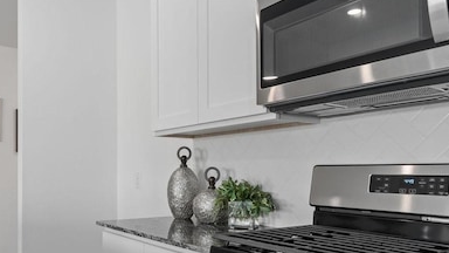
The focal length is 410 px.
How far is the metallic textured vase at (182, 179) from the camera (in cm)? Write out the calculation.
Edge pixels: (191, 150), (172, 215)
Real span ≈ 36.5 cm
Span in the image = √((191 - 172)² + (215 - 150)²) = 68 px
Depth = focal length · real span / span in the image = 410 · 36.5 / 68 = 220.1 cm
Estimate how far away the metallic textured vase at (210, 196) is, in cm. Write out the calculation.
Edge pixels: (206, 168), (216, 225)
Real span ≈ 28.0 cm
Span in the image = √((216 - 206)² + (225 - 168)²) = 58 px
Depth = focal length · real span / span in the image = 410 · 28.0 / 58 = 197.9 cm
